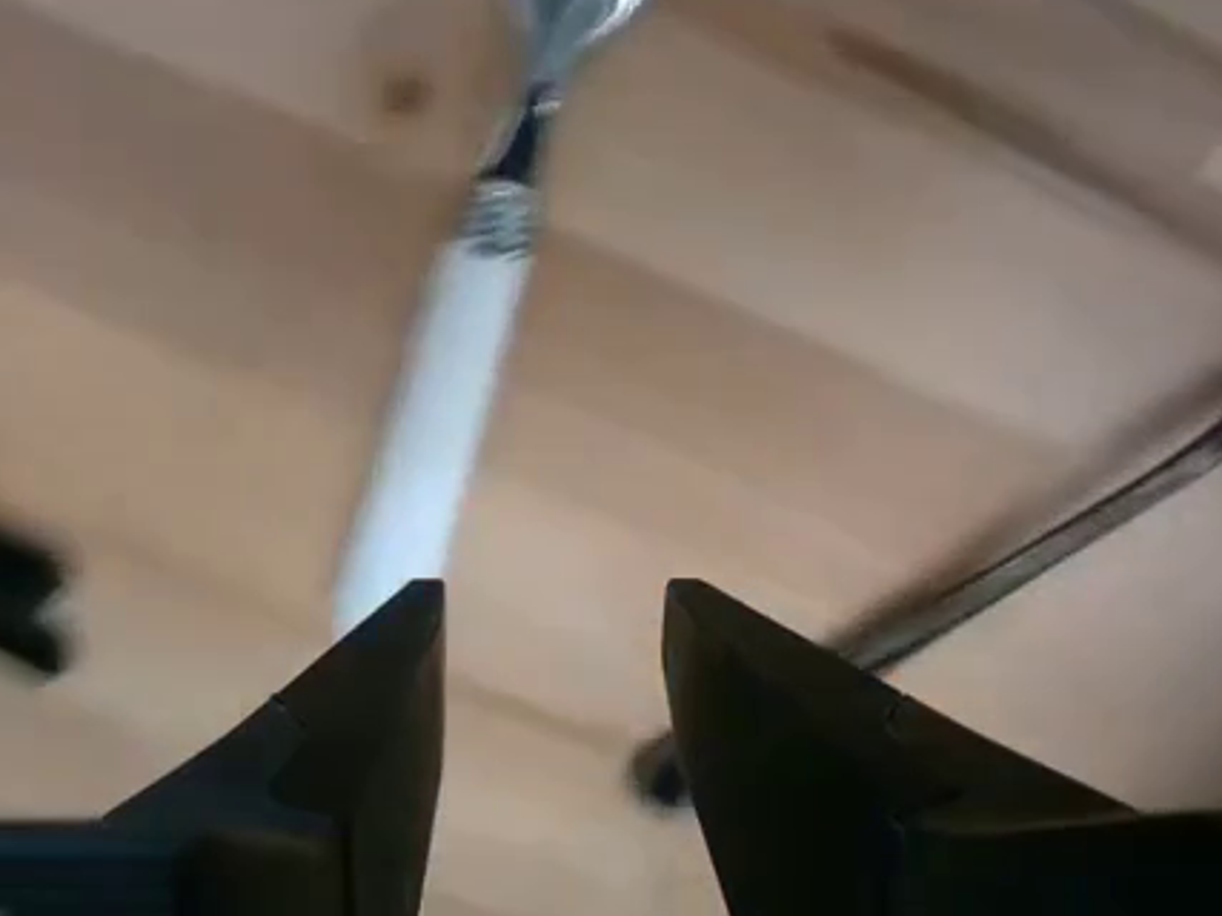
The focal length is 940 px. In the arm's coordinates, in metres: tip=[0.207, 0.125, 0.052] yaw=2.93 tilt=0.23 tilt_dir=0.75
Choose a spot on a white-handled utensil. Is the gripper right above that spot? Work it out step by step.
White-handled utensil: pixel (436, 390)
Where the gripper would land: (599, 392)
Gap right in the picture: about -0.028 m
Gap up in the picture: about 0.001 m
Picture right, in the arm's axes = (cos(yaw), sin(yaw)) = (cos(2.93), sin(2.93)) = (-0.978, 0.210)
Picture up, in the arm's axes = (-sin(yaw), cos(yaw)) = (-0.210, -0.978)
Move = gap right * picture right + gap up * picture up = -0.028 * (-0.978, 0.210) + 0.001 * (-0.210, -0.978) = (0.027, -0.007) m
New position = tip + move = (0.207, 0.125) + (0.027, -0.007) = (0.234, 0.118) m
Length of the move = sqrt(0.027^2 + (-0.007)^2) = 0.028 m
Lined up (within 0.02 m)? 0.028 >= 0.02, so no
